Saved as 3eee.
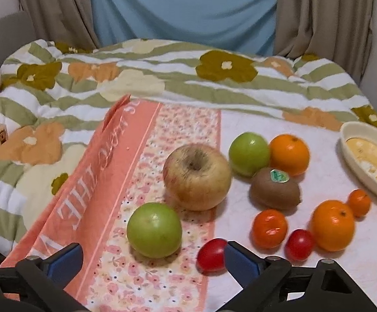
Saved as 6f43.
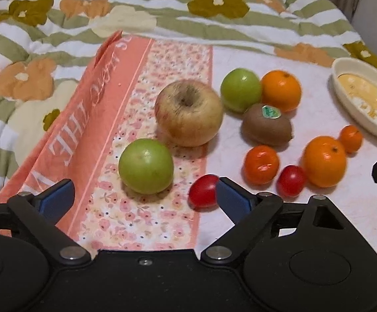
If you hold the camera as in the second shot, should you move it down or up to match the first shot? up
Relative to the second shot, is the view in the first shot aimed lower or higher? higher
